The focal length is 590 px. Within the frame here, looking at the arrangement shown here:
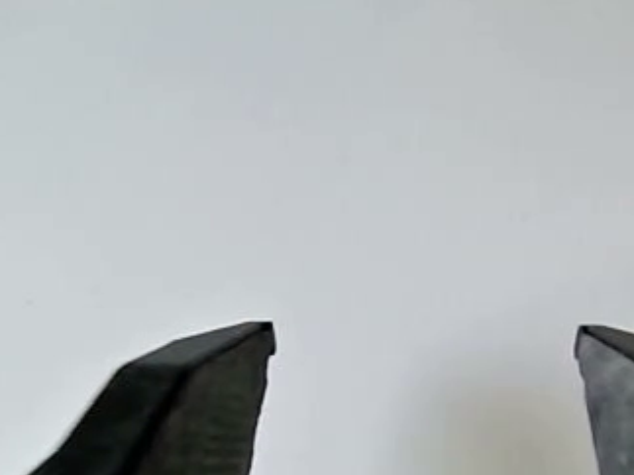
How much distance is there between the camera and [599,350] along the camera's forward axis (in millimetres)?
79

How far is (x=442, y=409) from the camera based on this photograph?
11.7cm

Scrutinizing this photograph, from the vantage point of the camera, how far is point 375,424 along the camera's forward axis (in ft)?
0.381

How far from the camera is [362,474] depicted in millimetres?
109

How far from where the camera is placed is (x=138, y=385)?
0.071 m

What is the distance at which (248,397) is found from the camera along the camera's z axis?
0.088 m

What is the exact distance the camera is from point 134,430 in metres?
0.064

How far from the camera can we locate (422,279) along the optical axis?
15.2 centimetres
